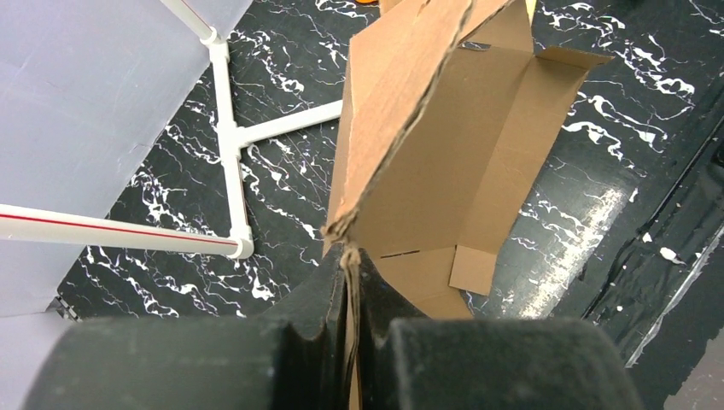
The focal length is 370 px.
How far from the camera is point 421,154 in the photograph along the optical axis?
1.244 feet

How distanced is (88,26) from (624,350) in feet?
2.735

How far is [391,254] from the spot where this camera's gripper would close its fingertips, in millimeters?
293

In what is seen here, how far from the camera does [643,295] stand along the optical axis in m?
0.461

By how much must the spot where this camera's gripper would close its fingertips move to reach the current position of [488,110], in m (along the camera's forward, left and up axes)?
(0.233, -0.141, 0.119)

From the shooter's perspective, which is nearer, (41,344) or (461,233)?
(461,233)

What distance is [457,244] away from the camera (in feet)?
1.554

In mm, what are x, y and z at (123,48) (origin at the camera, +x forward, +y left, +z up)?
(563, 358, 247)

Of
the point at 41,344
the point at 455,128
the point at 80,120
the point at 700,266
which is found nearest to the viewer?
the point at 455,128

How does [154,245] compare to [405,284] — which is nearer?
[154,245]

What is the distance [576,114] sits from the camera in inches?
20.23

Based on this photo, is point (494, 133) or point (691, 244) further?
point (691, 244)

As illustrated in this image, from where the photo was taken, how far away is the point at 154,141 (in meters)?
0.693

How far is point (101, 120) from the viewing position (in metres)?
0.597

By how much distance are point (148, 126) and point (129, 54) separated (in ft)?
0.445

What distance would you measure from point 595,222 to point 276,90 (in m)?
0.533

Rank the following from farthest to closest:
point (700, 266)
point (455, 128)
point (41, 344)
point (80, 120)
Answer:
point (41, 344)
point (80, 120)
point (700, 266)
point (455, 128)

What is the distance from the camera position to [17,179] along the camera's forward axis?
54.9 centimetres

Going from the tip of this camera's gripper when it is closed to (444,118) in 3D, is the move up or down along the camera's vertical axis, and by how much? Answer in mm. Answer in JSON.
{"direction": "up", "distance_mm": 107}

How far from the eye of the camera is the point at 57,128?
0.553m

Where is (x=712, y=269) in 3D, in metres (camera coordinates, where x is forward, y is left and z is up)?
(0.444, -0.435, -0.074)

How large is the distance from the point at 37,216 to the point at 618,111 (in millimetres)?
659

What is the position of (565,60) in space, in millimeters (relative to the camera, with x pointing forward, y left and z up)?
(352, -203, 143)

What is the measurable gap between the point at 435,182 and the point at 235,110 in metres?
0.420

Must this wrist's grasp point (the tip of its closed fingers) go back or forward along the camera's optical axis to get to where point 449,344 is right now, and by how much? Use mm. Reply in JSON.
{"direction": "back", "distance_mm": 117}

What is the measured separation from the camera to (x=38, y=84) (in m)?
0.504

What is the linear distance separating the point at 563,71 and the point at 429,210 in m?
0.195
